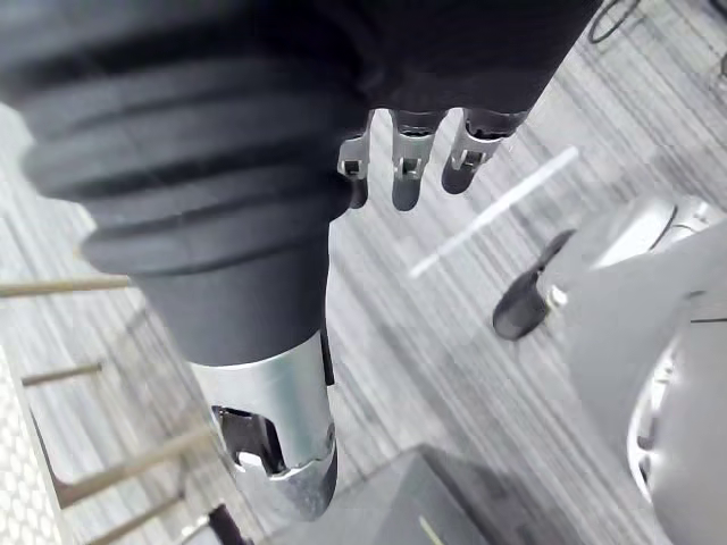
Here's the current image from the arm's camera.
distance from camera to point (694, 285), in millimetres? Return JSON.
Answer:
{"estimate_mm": 168}
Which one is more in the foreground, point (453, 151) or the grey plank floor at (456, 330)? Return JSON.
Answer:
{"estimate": "point (453, 151)"}
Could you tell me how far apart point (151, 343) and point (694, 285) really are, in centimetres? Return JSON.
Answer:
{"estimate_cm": 93.8}
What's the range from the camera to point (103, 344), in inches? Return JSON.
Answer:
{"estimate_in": 34.8}
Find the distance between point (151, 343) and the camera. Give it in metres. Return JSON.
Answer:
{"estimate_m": 0.828}
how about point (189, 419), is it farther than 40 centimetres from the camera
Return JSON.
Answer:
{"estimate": true}
